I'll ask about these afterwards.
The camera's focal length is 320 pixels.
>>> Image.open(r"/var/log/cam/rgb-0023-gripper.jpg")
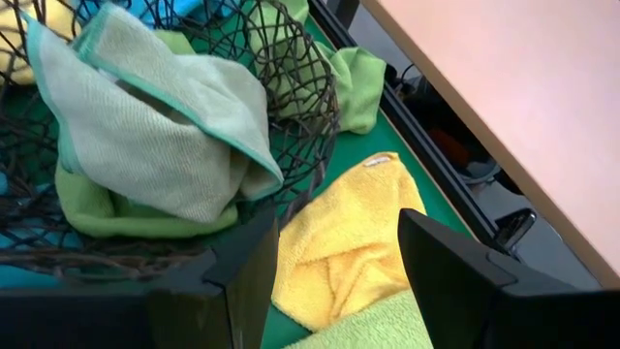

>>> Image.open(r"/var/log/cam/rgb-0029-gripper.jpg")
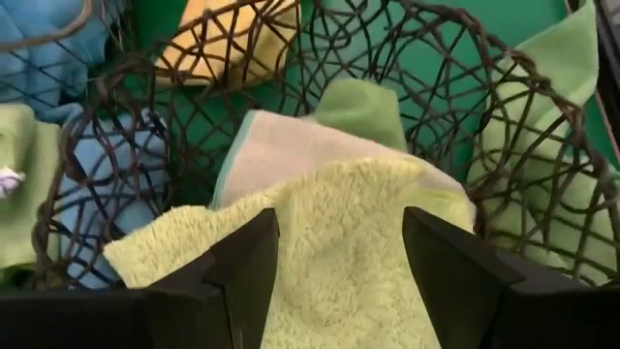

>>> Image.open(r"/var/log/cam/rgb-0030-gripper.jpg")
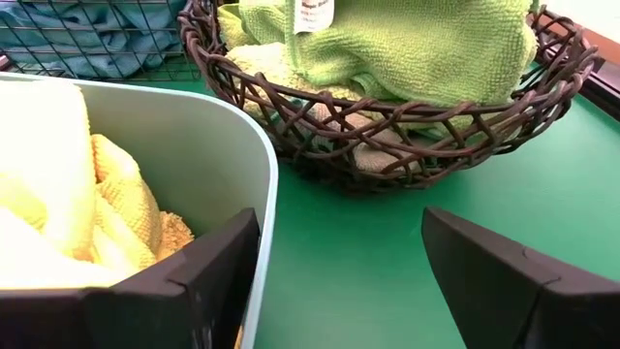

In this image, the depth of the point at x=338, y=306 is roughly 19.4 centimetres.
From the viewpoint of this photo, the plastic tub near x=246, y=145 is 13.3 centimetres away.
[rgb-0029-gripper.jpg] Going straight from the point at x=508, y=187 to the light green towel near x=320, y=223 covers 16.2 centimetres.
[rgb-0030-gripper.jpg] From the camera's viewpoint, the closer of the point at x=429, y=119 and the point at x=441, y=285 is the point at x=441, y=285.
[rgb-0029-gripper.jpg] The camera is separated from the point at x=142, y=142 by 22.5 centimetres.
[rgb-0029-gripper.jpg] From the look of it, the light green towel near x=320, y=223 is 14.1 centimetres from the camera.
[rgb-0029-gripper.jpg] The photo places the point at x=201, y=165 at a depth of 26.6 centimetres.
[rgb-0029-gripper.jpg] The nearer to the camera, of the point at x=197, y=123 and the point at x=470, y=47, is the point at x=197, y=123.
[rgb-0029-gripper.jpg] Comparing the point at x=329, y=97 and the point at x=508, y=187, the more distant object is the point at x=329, y=97.
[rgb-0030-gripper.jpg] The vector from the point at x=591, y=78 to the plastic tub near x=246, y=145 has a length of 47.2 centimetres.
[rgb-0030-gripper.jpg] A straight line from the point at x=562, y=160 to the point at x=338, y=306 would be 27.0 centimetres long.
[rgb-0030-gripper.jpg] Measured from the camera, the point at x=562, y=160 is 30.1 centimetres away.
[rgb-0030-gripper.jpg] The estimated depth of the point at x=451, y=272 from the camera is 8.7 centimetres.
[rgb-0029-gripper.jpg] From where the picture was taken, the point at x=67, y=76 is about 30.5 centimetres away.
